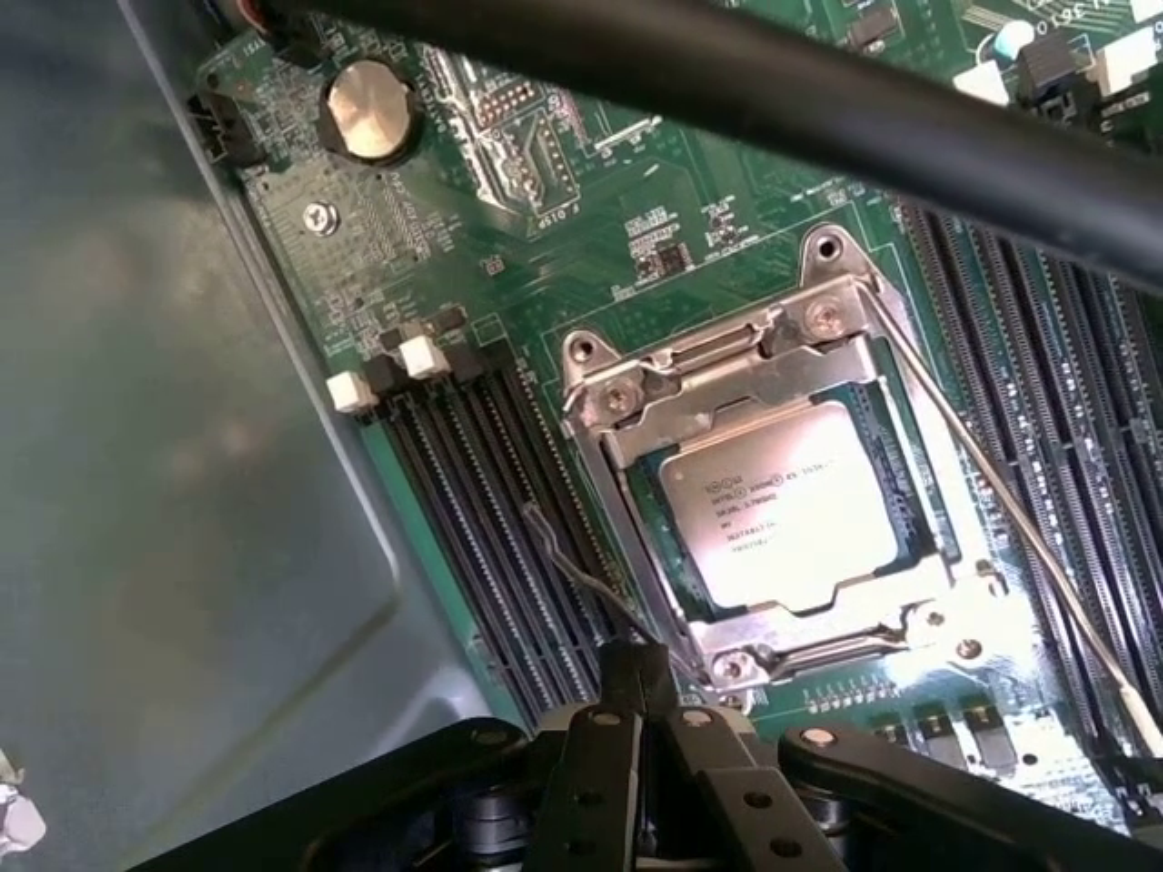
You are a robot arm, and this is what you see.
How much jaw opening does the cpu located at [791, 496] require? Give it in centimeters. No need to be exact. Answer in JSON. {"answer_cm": 4}
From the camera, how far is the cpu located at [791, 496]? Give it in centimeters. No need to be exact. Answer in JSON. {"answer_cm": 15}
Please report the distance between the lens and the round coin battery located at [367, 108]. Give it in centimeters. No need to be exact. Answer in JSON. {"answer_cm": 15}
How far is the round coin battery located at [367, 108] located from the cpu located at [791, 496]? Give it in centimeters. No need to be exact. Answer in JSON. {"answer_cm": 12}
